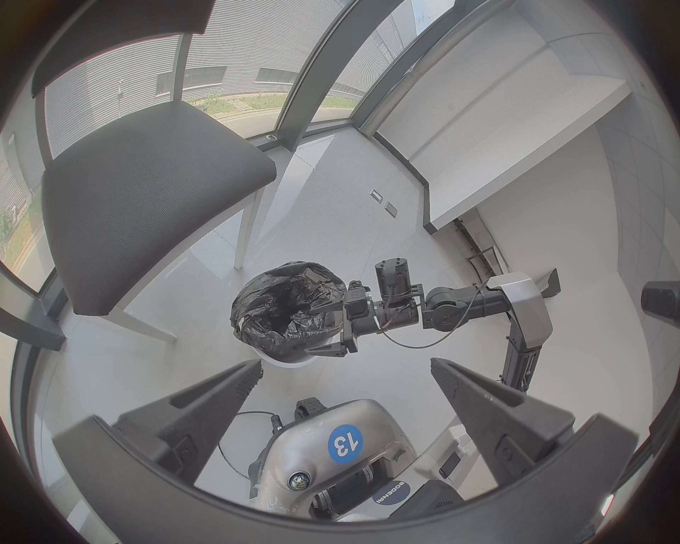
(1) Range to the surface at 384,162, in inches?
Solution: 76.8 inches
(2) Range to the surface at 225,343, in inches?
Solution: 19.7 inches
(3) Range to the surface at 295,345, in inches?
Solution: 15.5 inches
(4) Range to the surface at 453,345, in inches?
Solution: 47.8 inches
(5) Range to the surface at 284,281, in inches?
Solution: 16.4 inches
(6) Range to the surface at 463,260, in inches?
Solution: 85.3 inches
